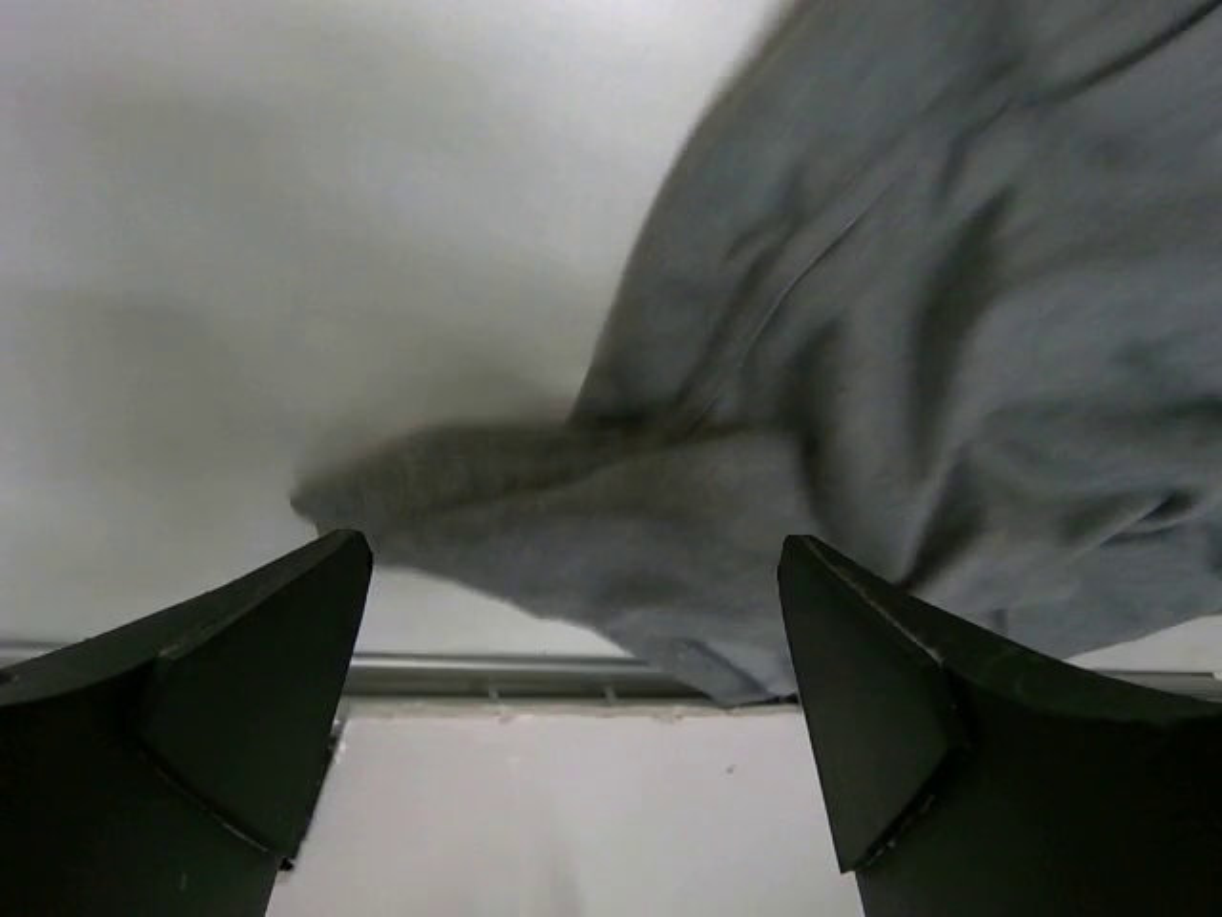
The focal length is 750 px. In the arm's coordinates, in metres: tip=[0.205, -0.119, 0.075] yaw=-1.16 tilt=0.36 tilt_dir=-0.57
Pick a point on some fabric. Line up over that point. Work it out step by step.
Fabric: pixel (913, 333)
Where the gripper would land: (504, 378)
Error right in the image: about 0.092 m
Error up in the image: about 0.019 m
Image right, in the arm's axes = (cos(yaw), sin(yaw)) = (cos(-1.16), sin(-1.16)) = (0.399, -0.917)
Image up, in the arm's axes = (-sin(yaw), cos(yaw)) = (0.917, 0.399)
Move = error right * image right + error up * image up = 0.092 * (0.399, -0.917) + 0.019 * (0.917, 0.399) = (0.054, -0.077) m
New position = tip + move = (0.205, -0.119) + (0.054, -0.077) = (0.259, -0.196) m
Length of the move = sqrt(0.054^2 + (-0.077)^2) = 0.094 m
Lined up before the move (within 0.02 m)? 0.094 >= 0.02, so no
